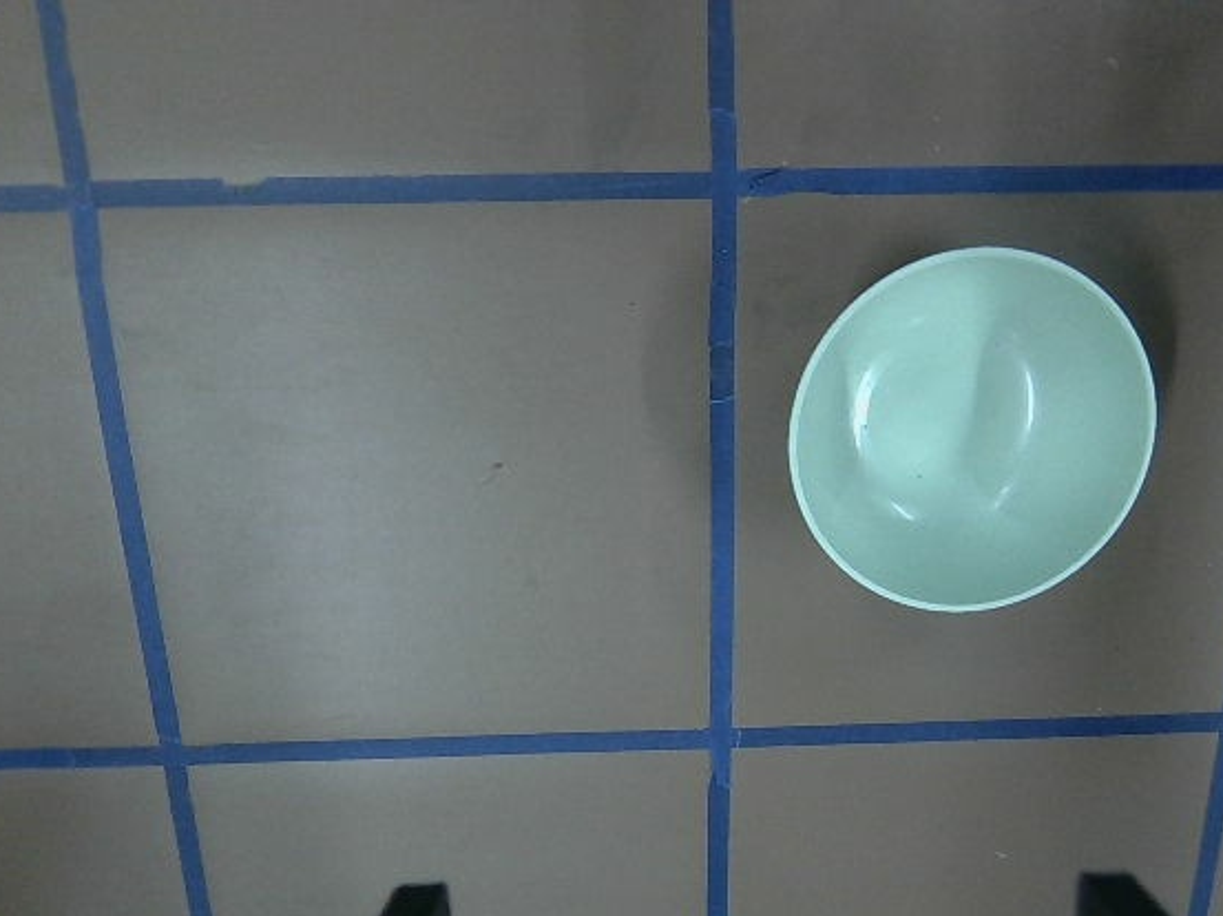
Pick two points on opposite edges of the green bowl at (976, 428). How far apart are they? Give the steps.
Physical size ≈ 13.5 cm
Edges: (837, 565), (1106, 296)
Size in the image = √((1106 - 837)² + (565 - 296)²) = 380 px
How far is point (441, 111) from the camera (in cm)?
38.6
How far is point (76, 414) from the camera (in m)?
0.414
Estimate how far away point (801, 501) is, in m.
0.379
